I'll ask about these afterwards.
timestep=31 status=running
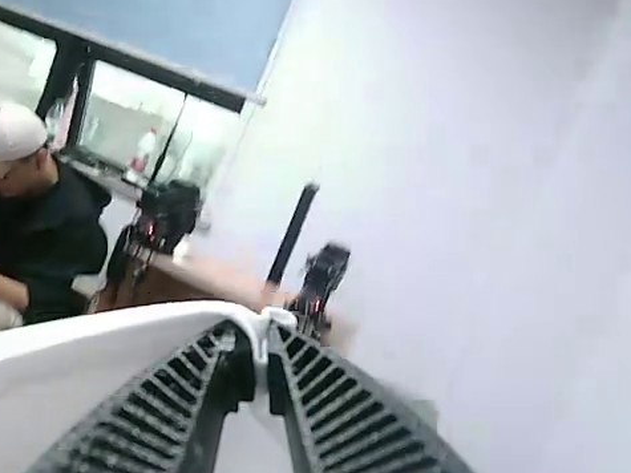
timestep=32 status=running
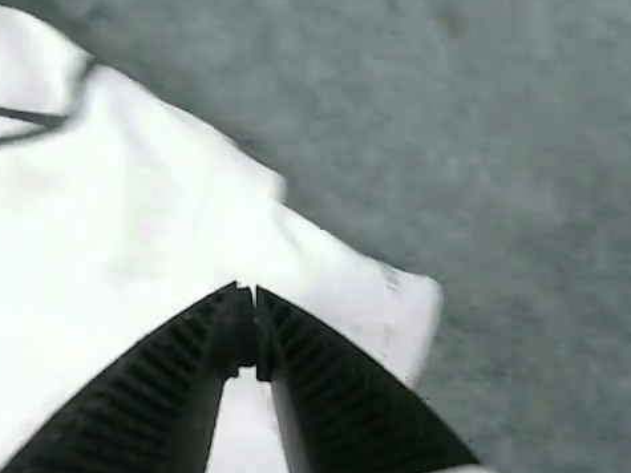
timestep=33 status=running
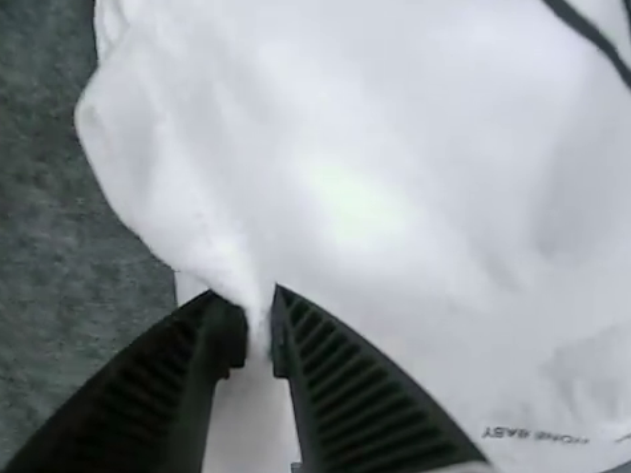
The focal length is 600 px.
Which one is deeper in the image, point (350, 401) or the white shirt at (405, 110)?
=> white shirt at (405, 110)
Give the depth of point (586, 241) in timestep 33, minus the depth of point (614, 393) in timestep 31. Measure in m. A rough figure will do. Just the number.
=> -1.3
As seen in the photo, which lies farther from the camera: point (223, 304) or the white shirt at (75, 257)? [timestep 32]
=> white shirt at (75, 257)
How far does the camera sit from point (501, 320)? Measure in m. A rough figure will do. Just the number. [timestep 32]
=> 0.2
